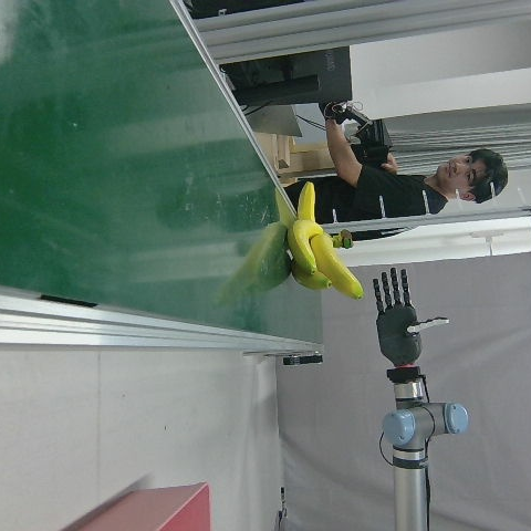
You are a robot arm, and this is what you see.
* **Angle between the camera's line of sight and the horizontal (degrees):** 10°
